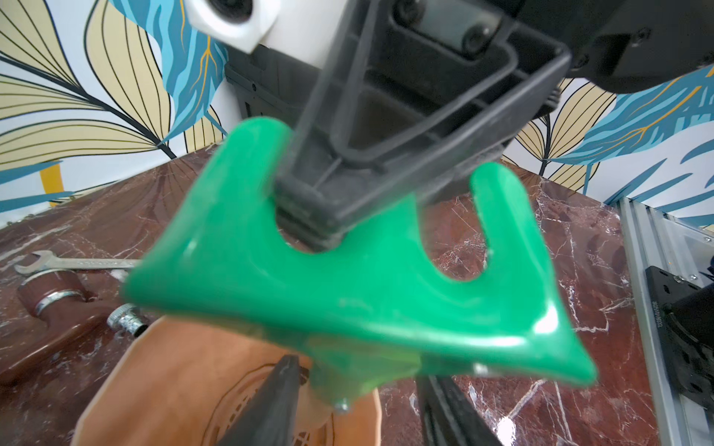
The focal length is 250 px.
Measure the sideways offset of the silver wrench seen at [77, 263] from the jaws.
312 mm to the left
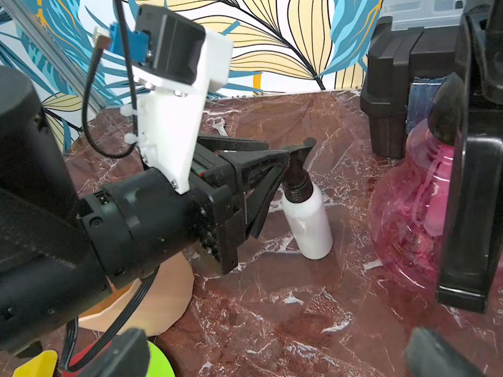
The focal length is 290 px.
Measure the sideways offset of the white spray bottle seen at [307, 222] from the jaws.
32 mm to the right
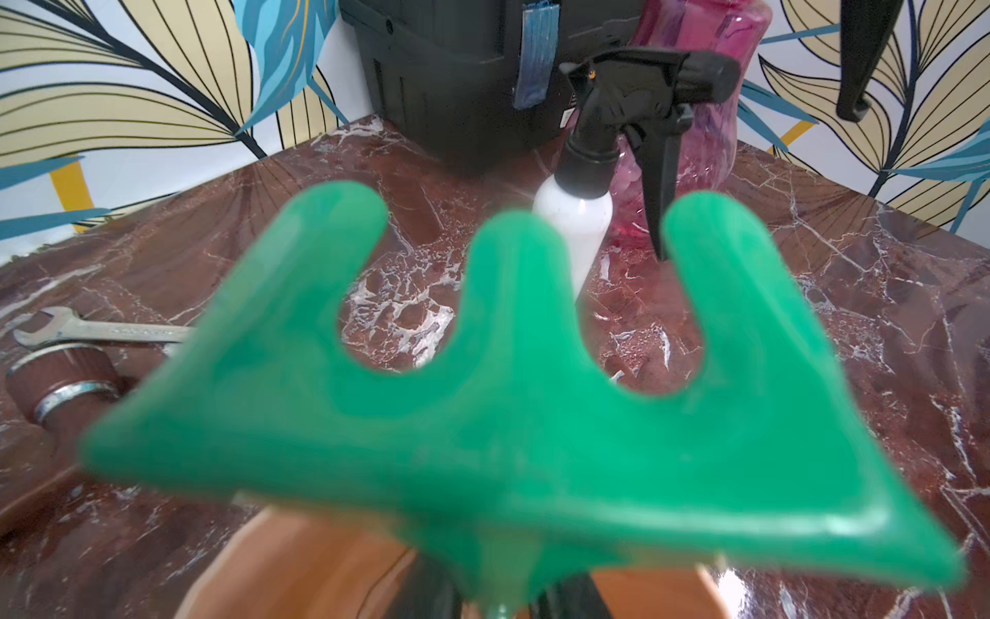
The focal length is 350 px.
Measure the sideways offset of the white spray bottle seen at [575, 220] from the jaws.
46 mm to the right
